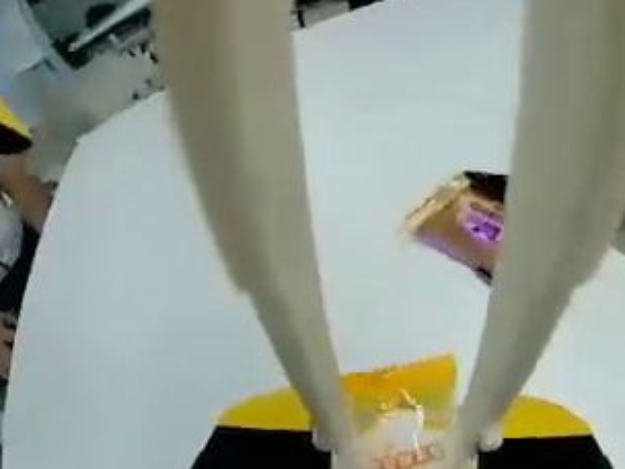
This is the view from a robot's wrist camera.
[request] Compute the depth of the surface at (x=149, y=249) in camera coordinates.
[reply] Looks like 296mm.
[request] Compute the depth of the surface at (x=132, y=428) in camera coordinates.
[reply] Looks like 189mm.
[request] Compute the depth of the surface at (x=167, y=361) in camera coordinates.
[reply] Looks like 216mm.
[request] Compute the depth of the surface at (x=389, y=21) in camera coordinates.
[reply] Looks like 520mm.
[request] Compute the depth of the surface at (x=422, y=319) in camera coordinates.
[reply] Looks like 186mm.
